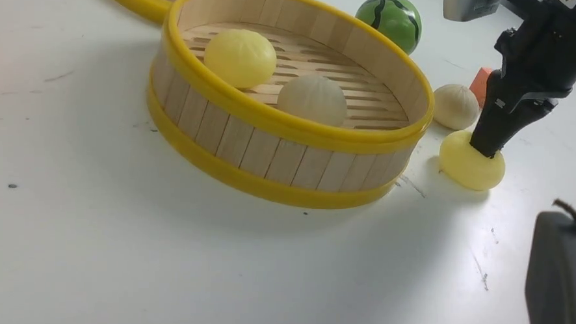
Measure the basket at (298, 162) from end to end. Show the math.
True size ≈ 19.9 cm
Edges: (159, 48), (413, 149)
Size in pixels = √((413 − 159)² + (149 − 48)²) = 273 px
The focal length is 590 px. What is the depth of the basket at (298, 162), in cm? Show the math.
Depth = focal length × true size / size in pixels = 590 × 19.9 / 273 = 43.0 cm
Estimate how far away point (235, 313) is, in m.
0.32
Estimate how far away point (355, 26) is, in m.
0.56
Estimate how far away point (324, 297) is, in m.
0.36
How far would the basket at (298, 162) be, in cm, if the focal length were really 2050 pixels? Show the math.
Depth = focal length × true size / size in pixels = 2050 × 19.9 / 273 = 149.4 cm
